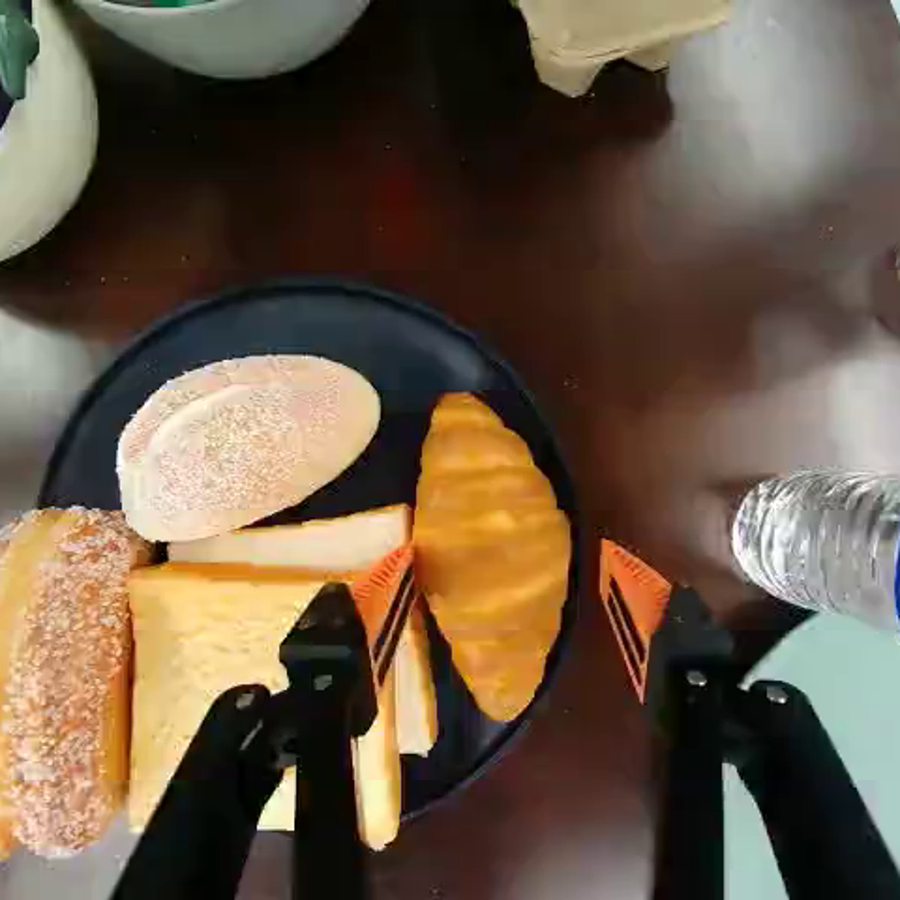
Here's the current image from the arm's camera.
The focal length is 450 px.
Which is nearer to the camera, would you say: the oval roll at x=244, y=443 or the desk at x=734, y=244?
The oval roll is closer to the camera.
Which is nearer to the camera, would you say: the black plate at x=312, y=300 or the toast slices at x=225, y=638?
The toast slices is closer to the camera.
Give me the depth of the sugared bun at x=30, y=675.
Approximately 15.1 centimeters.
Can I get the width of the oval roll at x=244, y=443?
Best guess: 6.3 centimeters.
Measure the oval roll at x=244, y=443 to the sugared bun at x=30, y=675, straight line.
Around 10.8 centimeters.
